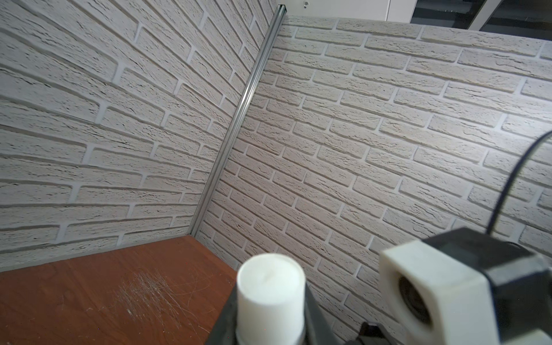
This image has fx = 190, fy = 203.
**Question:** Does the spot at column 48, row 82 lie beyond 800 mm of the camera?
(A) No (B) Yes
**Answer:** (A) No

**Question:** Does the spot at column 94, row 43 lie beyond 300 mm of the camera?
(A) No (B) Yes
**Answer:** (B) Yes

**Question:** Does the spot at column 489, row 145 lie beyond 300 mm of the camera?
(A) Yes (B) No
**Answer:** (A) Yes

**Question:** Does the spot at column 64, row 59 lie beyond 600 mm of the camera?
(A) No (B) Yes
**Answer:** (A) No

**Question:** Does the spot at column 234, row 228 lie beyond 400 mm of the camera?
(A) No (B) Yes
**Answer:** (B) Yes

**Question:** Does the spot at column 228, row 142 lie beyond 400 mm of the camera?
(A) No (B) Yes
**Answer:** (B) Yes

